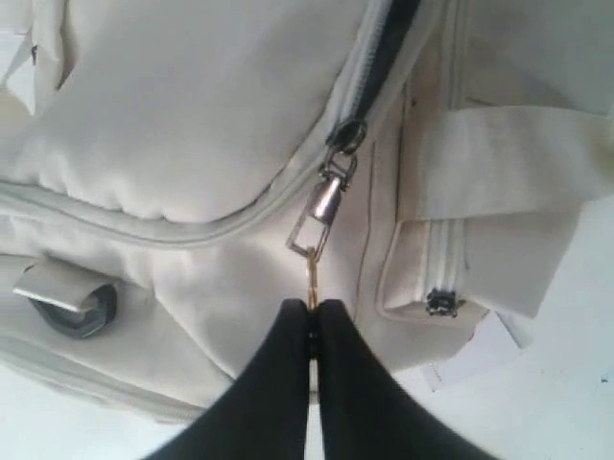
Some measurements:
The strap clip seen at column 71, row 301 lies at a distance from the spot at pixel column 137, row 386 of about 43 mm.
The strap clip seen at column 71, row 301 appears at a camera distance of 190 mm.
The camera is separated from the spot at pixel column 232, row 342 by 161 mm.
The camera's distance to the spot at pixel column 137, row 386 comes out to 187 mm.
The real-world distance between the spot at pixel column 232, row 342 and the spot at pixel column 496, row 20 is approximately 202 mm.
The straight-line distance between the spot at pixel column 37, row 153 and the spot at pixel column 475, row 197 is 176 mm.
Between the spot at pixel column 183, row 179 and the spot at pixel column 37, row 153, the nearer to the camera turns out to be the spot at pixel column 183, row 179.
